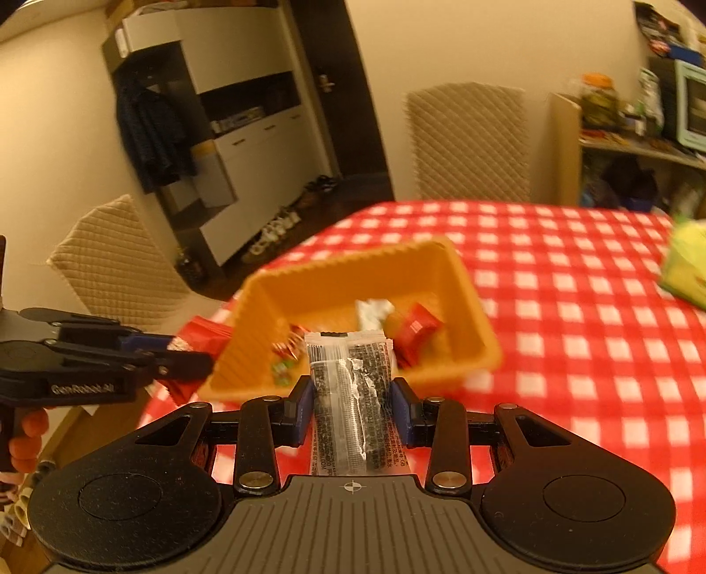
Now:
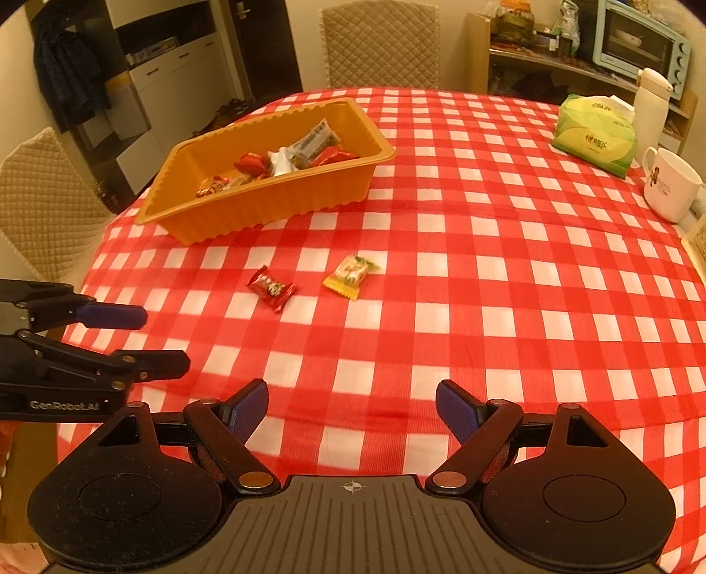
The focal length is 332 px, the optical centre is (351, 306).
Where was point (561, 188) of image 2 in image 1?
[667, 355]
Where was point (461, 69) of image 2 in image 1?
[549, 158]
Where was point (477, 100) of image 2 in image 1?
[577, 218]
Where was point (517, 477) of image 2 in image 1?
on the gripper
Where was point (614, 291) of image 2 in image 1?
[697, 495]
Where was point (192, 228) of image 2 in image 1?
hidden
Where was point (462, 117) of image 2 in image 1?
[564, 249]
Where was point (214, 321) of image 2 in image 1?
hidden
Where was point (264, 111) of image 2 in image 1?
[350, 226]
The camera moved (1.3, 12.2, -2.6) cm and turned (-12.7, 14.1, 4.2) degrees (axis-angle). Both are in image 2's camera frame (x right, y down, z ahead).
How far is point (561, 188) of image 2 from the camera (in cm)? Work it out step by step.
In image 1: (667, 355)
Lens distortion: too large to triangulate
Depth ≈ 34.7 cm
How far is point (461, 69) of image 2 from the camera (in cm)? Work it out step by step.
In image 1: (549, 158)
Lens distortion: too large to triangulate
Depth ≈ 108.1 cm
